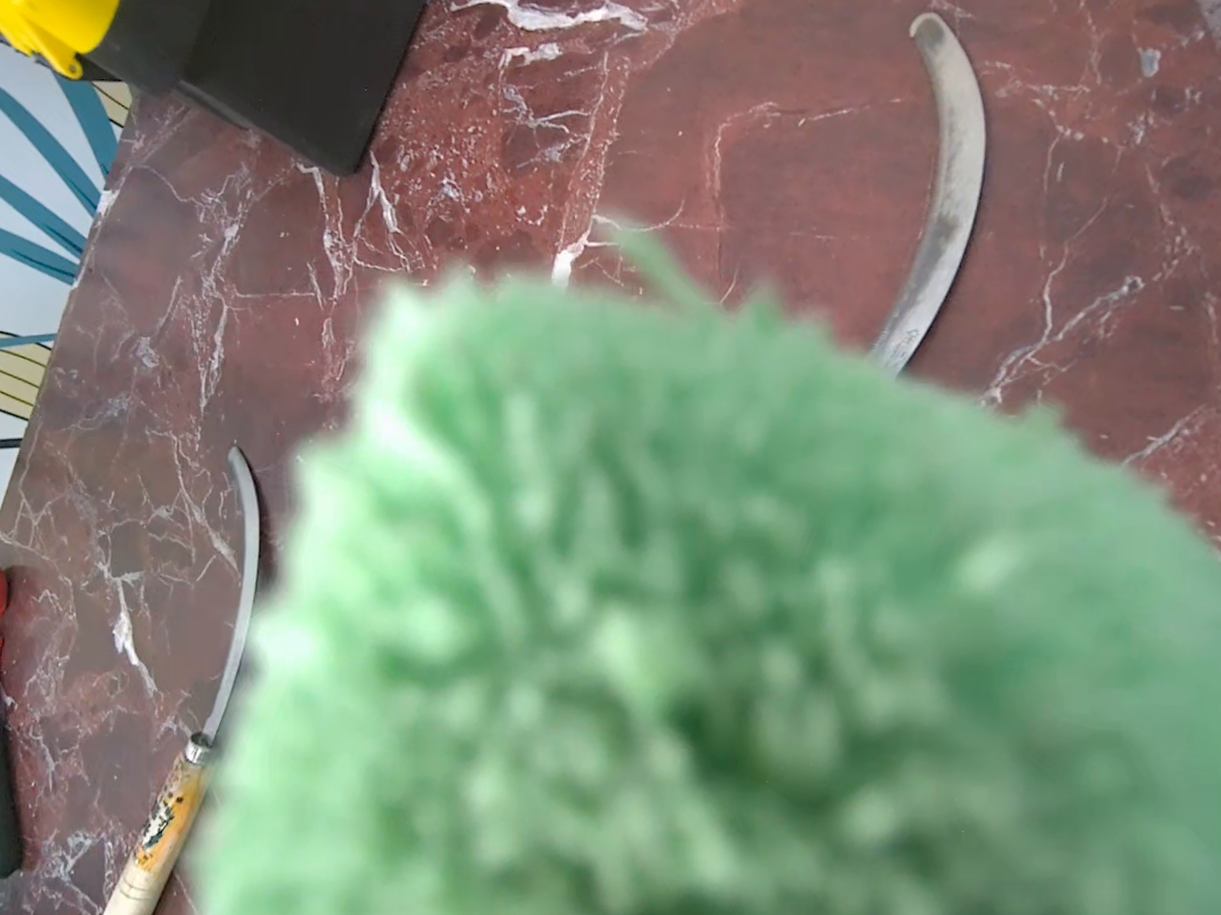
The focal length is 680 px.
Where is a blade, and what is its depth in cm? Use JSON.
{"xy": [957, 89], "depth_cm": 24.2}
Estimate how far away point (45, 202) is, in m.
0.568
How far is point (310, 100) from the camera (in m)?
0.352
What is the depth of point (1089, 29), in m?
0.226
